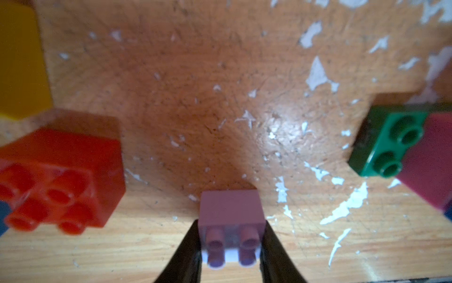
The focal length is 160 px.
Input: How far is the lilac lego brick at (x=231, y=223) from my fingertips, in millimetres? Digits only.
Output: 27
